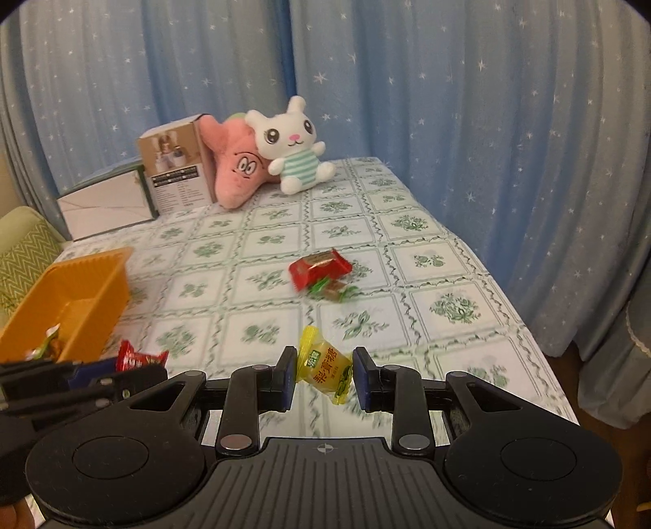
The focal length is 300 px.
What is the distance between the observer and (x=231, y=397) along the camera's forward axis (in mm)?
76

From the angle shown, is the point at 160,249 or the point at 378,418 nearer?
the point at 378,418

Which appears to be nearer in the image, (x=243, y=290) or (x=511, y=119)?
(x=243, y=290)

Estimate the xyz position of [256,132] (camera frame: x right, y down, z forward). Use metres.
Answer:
(-0.130, -0.284, 0.522)

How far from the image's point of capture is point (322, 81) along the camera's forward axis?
615 mm

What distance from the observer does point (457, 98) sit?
0.63m

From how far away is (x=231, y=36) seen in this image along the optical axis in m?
0.57

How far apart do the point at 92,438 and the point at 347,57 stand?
0.77 meters

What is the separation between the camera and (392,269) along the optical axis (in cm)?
36.6

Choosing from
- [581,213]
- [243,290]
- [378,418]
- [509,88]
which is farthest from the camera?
[581,213]

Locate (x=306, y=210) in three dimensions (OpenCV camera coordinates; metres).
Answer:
(-0.032, -0.123, 0.514)

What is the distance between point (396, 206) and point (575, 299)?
886 mm

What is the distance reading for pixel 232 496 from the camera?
41 millimetres

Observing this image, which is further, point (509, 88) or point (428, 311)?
point (509, 88)

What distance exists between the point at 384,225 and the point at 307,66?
473mm

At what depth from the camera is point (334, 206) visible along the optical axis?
0.51 meters

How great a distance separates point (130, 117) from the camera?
74.1 centimetres

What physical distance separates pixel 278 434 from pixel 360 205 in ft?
1.28

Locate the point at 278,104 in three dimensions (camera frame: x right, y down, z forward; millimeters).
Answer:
(-114, -438, 657)

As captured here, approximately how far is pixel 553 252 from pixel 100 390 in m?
1.17

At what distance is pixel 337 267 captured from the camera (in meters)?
0.35

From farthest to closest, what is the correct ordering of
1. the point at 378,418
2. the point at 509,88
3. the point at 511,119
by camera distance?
the point at 511,119 > the point at 509,88 > the point at 378,418

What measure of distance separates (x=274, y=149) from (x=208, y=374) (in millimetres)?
418
